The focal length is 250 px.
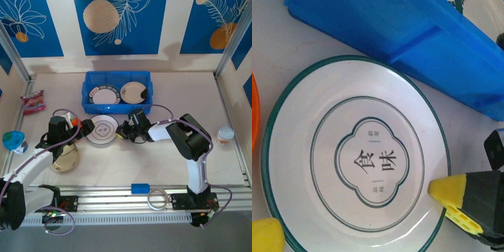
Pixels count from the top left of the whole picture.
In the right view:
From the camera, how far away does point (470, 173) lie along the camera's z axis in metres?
0.227

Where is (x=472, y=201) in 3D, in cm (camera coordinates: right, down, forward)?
(8.4, 6.7, 21.5)

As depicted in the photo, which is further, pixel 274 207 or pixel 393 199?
pixel 393 199

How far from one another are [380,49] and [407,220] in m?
0.158

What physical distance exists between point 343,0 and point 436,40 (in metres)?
0.077

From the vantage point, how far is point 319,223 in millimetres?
183

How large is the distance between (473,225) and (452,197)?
0.033 meters

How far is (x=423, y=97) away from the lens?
25.8cm

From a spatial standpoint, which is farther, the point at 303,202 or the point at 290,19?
the point at 290,19

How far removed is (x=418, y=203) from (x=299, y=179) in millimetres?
114

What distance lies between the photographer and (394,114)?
0.246 m

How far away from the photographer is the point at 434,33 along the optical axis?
0.194 meters

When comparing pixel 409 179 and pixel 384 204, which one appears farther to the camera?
pixel 409 179

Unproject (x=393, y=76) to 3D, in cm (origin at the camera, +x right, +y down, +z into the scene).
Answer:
(1.5, -4.7, 24.1)

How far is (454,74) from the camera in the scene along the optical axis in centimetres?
25.9

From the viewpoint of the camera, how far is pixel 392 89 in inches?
9.61

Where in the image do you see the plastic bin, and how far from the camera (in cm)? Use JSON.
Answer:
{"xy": [391, 27], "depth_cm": 20.3}

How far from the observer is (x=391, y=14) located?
0.187 metres
